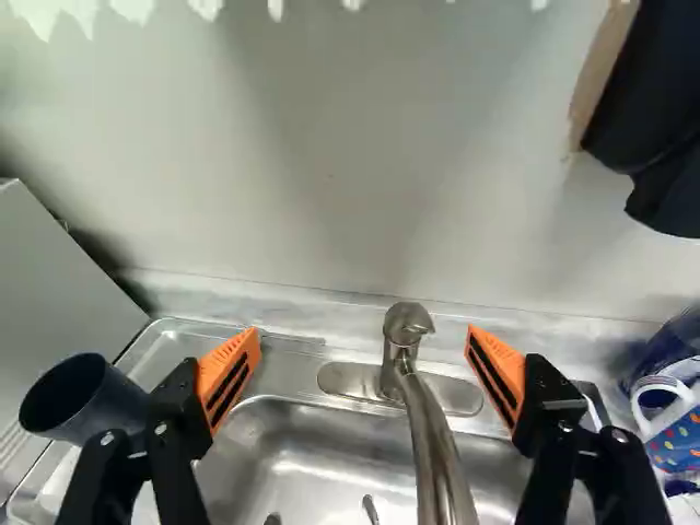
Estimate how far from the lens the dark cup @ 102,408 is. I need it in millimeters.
approx. 268 mm
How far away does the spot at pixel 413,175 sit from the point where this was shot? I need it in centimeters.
approx. 28.8 cm
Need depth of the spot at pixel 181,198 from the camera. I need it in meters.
approx. 0.370 m
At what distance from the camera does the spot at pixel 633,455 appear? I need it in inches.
approx. 3.6 in
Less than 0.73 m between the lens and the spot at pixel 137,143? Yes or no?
yes
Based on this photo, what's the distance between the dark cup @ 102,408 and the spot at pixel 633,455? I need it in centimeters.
approx. 41.8 cm
